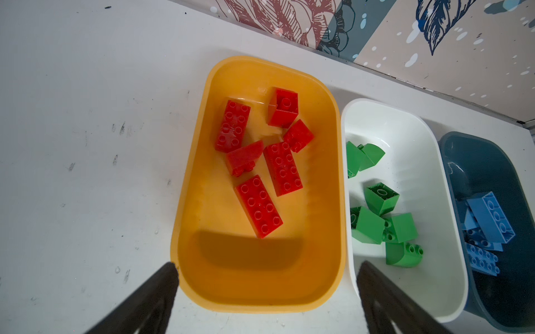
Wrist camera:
If the green hollow-backed plastic brick @ 404,254 slid straight away from the gripper, which way would it move across this image, right or left? Answer: right
Should a rope on the green hollow-backed plastic brick @ 404,254 be pulled leftwards to centre it in the frame? Answer: yes
